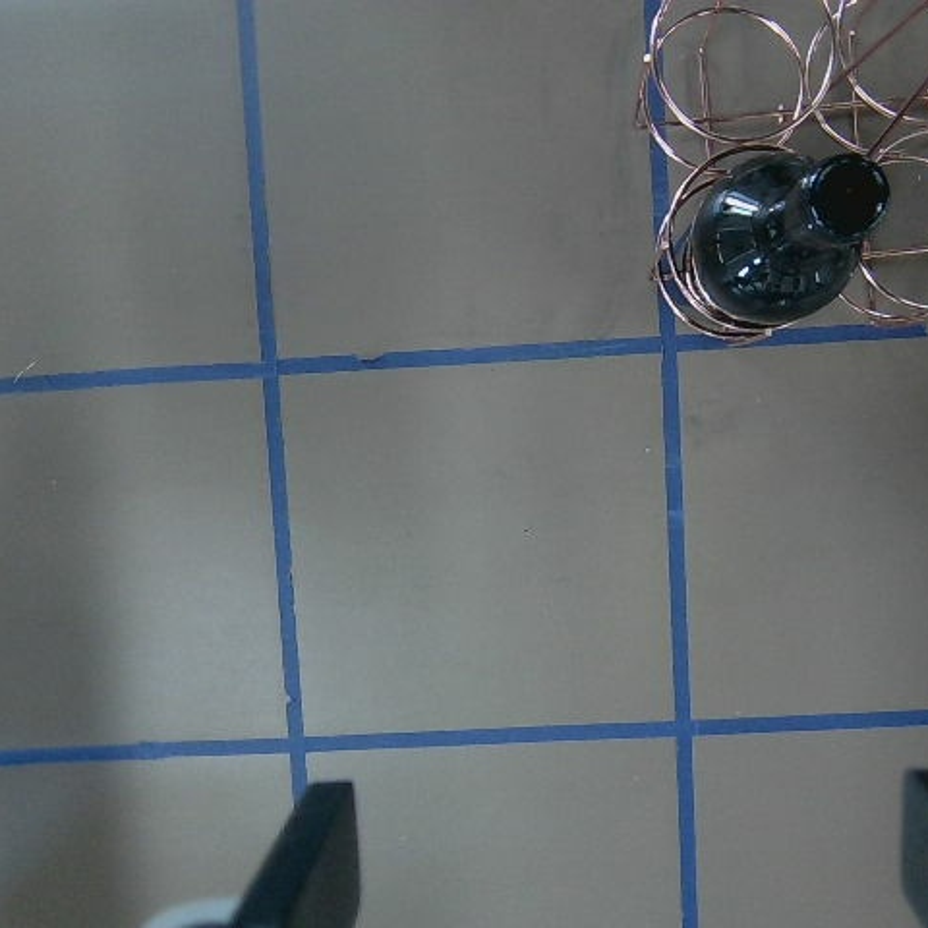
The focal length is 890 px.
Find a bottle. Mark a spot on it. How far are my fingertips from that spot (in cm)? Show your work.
Where the fingertips would meet: at (625, 793), depth ≈ 16.0 cm
Bottle: at (774, 242), depth ≈ 34.7 cm
Forward = object depth − fingertip depth = 34.7 − 16.0 = 18.7 cm
Right of the fingertips ≈ 7.1 cm
Down from the fingertips ≈ -14.4 cm
Distance = √(forward² + right² + down²) = √(18.7² + 7.1² + (-14.4)²) = 24.6 cm
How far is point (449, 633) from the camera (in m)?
0.560
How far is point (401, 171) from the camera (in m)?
0.538
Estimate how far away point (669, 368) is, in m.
0.543
